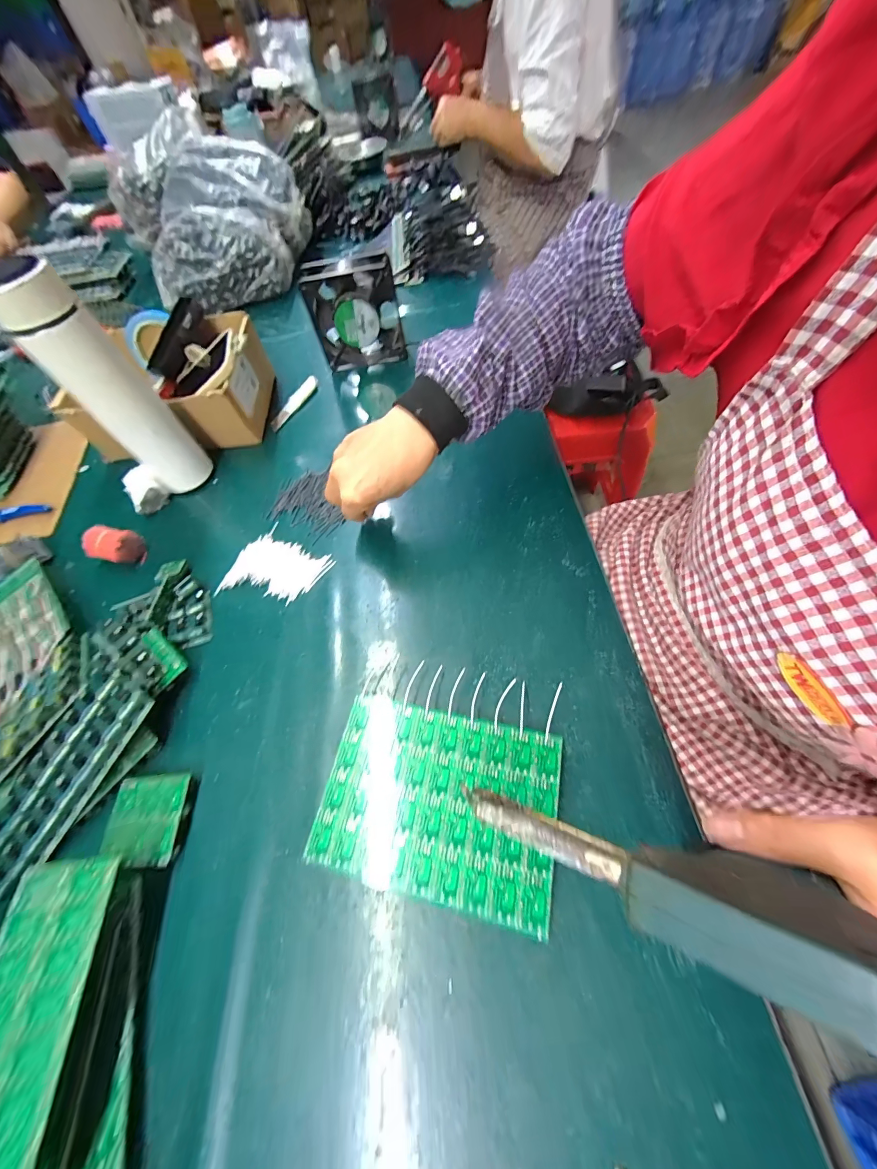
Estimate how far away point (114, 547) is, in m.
0.415
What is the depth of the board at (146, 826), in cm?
29.5
